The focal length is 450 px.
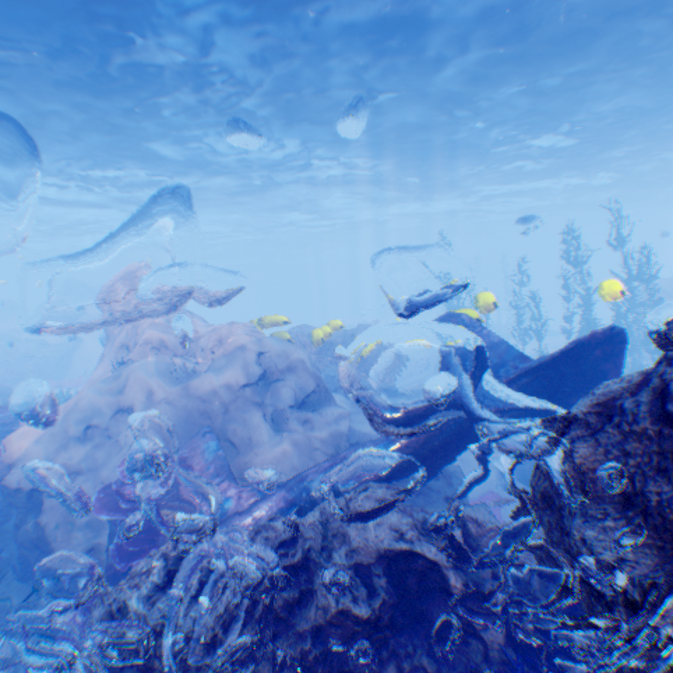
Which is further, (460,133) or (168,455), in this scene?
(460,133)

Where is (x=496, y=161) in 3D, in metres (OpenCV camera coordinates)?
(10.03, -11.24, 28.69)

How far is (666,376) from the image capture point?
106 inches

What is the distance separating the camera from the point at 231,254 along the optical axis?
74.6m

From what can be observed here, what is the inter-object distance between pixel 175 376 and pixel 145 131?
13690 mm

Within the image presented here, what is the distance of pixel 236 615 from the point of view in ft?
13.6

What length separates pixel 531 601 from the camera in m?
4.92

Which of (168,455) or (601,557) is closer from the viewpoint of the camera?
(601,557)

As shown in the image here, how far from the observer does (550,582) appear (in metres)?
5.03

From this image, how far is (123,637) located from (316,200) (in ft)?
114

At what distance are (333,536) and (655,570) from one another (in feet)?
10.5

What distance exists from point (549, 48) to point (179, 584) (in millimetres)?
18207

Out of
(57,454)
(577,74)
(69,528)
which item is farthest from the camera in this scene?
(577,74)

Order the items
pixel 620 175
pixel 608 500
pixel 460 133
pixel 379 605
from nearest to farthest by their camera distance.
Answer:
1. pixel 608 500
2. pixel 379 605
3. pixel 460 133
4. pixel 620 175

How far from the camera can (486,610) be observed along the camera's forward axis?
14.8 feet

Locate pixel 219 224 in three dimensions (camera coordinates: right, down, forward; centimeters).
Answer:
(-1190, -1142, 4366)

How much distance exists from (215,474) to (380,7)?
12.5 m

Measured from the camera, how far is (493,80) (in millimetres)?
16989

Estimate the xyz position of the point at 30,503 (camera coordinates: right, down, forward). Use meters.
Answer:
(-6.70, 3.61, 9.45)

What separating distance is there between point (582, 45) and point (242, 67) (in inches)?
448

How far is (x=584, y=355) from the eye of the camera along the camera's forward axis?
7261 millimetres

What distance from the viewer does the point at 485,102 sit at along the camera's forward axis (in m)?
19.1
